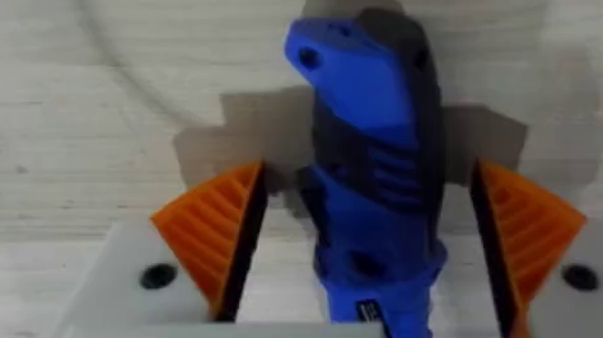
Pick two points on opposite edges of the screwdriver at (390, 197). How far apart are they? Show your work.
Real size ≈ 5.2 cm
Edges: (303, 203), (442, 195)
Size in the image = √((442 − 303)² + (203 − 195)²) = 139 px
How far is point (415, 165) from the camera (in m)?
0.16
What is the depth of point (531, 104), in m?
0.18
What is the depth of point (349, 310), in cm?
20.0
